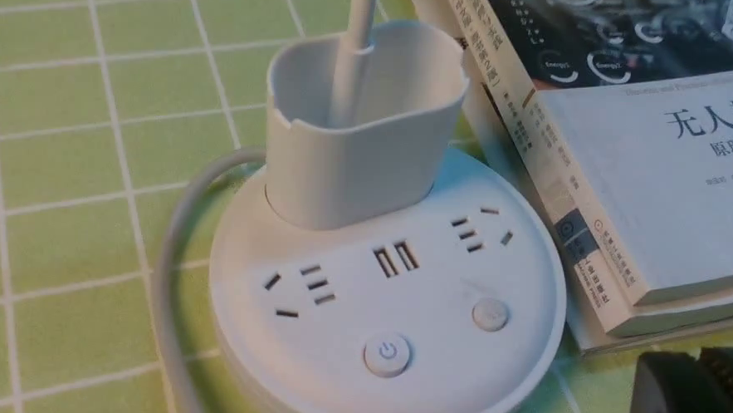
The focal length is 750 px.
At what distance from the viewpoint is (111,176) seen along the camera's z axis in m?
0.322

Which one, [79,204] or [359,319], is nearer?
[359,319]

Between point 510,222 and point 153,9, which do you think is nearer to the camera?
point 510,222

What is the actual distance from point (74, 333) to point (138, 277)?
3.1cm

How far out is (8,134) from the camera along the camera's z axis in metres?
0.328

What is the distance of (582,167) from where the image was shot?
298 mm

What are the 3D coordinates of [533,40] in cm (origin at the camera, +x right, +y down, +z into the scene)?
(7.6, -7.6, 33.9)

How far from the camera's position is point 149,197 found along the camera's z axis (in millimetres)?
319

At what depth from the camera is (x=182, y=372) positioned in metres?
0.265

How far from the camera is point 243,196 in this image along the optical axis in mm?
290

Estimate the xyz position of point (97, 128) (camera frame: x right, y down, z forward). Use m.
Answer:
(-0.117, -0.034, 0.336)

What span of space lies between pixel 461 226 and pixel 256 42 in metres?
0.154

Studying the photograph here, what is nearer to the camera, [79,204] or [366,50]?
[366,50]

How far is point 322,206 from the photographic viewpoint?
26.9 cm

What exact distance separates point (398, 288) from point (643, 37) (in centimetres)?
18.2

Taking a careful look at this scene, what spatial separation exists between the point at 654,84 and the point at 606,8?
0.051 metres

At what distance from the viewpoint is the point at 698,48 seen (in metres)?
0.351

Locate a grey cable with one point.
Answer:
(166, 308)
